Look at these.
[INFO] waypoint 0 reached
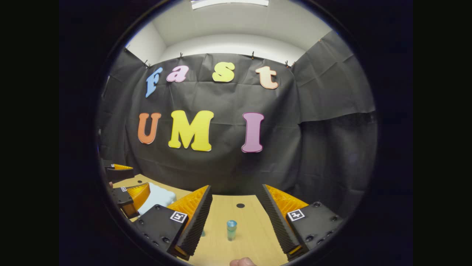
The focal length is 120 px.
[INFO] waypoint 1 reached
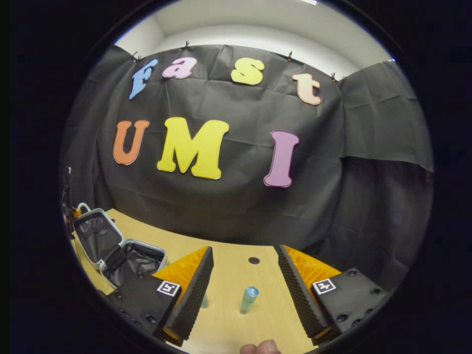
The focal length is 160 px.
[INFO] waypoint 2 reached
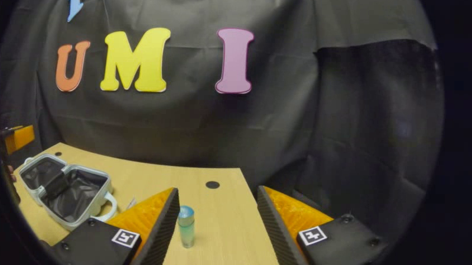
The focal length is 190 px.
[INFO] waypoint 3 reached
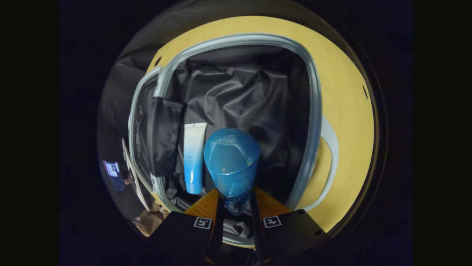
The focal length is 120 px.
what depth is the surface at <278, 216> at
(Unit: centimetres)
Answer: 7.1
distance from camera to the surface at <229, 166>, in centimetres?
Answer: 7.6
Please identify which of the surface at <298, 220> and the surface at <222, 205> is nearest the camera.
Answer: surface at <298, 220>
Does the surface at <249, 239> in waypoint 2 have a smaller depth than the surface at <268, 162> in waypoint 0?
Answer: yep
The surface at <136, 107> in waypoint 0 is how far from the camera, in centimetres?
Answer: 87.5
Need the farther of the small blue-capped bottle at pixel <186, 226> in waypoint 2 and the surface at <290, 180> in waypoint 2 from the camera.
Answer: surface at <290, 180> in waypoint 2
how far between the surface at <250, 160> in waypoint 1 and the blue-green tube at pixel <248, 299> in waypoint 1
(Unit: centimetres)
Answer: 69.1
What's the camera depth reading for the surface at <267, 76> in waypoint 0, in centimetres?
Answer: 94.8
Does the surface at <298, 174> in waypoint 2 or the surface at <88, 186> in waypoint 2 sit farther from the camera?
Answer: surface at <298, 174> in waypoint 2
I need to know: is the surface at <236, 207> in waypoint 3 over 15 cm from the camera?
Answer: nope
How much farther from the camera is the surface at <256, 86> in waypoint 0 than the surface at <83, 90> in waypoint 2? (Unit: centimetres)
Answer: 19.8
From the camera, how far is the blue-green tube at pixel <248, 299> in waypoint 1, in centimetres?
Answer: 28.5
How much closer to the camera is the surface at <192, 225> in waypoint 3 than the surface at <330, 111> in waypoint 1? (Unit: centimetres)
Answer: 80.4
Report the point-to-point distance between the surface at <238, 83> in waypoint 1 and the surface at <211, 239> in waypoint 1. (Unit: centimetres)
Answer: 107.1
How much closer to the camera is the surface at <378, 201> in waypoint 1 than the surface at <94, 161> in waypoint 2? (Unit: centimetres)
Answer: 15.1
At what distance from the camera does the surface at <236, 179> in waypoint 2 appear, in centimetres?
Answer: 82.3
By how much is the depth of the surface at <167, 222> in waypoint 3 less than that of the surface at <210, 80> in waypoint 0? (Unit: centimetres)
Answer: 84.7
